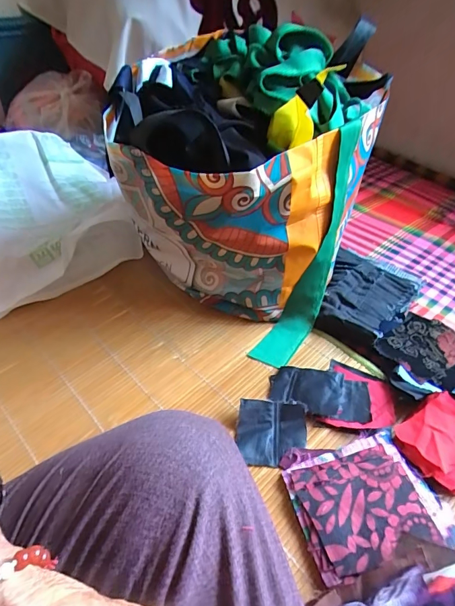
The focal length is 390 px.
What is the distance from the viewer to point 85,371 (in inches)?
19.34

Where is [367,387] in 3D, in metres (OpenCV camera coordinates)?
(0.161, 0.098, 0.446)

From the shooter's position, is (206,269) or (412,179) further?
(412,179)

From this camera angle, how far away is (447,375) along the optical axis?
1.483 feet

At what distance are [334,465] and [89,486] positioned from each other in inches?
9.41

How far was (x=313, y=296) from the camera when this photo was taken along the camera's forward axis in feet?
1.704

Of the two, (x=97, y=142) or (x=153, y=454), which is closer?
(x=153, y=454)

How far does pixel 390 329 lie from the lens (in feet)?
1.720

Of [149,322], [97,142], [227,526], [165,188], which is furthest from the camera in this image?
[97,142]

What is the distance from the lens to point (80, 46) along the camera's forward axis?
883mm

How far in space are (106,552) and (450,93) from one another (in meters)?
1.156

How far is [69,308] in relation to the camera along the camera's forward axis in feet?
1.848

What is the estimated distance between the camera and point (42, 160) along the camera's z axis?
28.06 inches

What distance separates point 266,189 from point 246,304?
0.176 m

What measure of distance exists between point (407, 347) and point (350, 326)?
0.242 ft

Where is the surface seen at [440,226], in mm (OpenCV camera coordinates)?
(434, -156, 787)

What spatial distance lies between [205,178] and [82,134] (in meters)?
0.560

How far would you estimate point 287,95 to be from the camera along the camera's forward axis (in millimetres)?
428

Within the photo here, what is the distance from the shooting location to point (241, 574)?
0.233 meters

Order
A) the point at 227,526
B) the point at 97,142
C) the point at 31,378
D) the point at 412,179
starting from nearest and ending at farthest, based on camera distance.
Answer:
the point at 227,526 < the point at 31,378 < the point at 97,142 < the point at 412,179

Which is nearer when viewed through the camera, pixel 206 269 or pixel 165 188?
pixel 165 188

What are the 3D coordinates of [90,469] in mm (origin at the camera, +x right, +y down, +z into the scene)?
(-92, 113, 260)

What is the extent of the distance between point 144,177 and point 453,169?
3.569 ft
